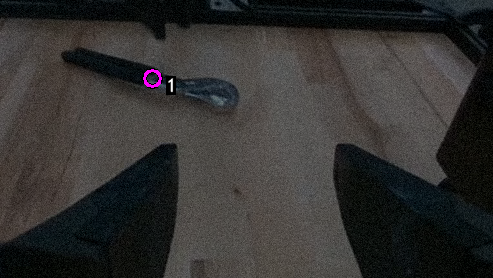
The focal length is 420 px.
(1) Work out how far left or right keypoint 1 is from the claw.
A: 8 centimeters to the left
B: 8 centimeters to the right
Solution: A
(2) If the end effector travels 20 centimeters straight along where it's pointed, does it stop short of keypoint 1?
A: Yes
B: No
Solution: A
